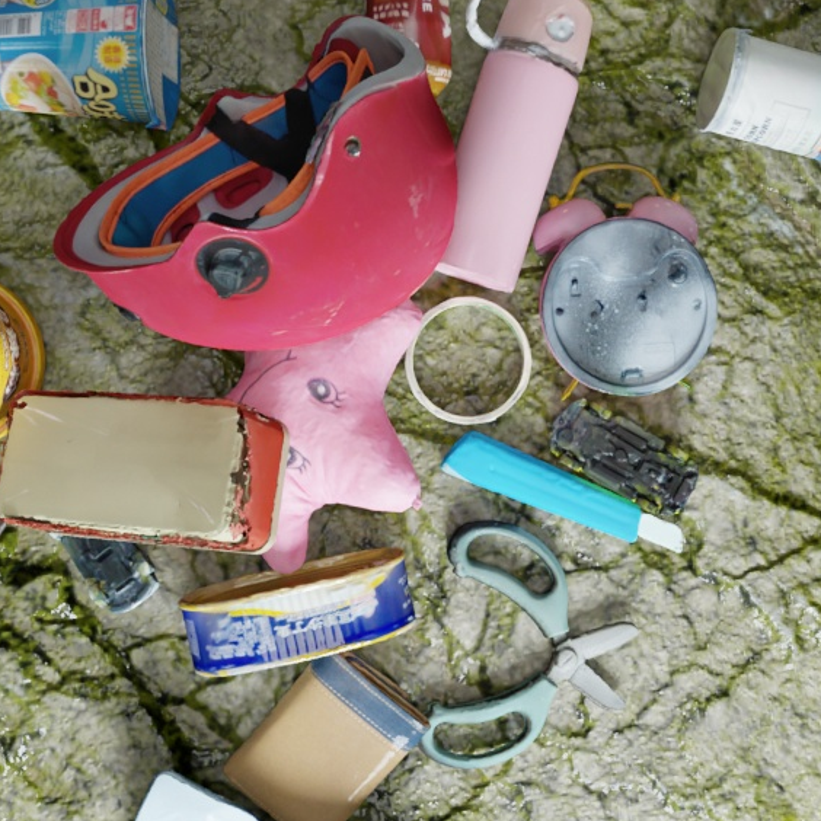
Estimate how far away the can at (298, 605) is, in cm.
86.3
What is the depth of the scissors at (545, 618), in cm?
90.8
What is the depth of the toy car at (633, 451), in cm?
91.0
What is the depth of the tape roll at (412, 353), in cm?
90.5
